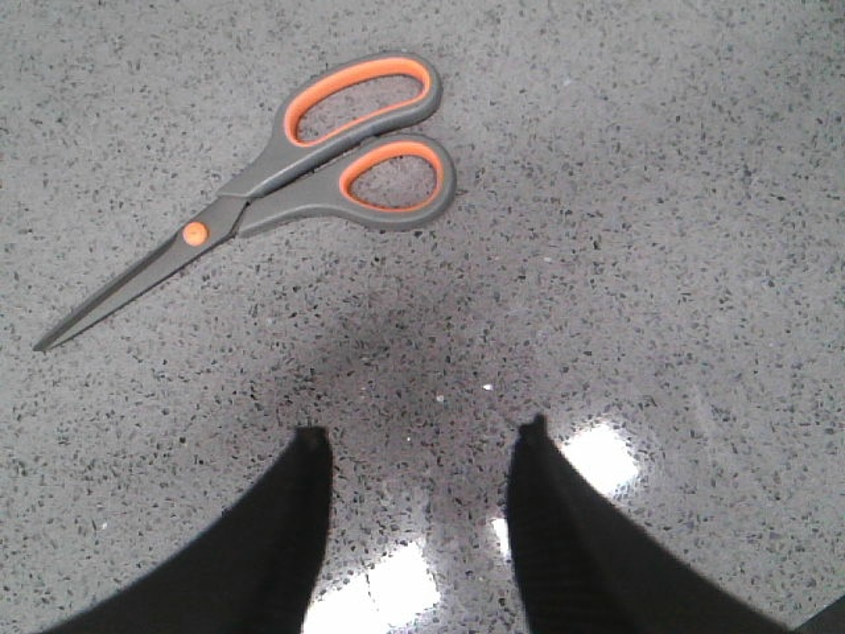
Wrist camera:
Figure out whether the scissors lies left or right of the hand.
left
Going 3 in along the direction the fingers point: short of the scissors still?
yes
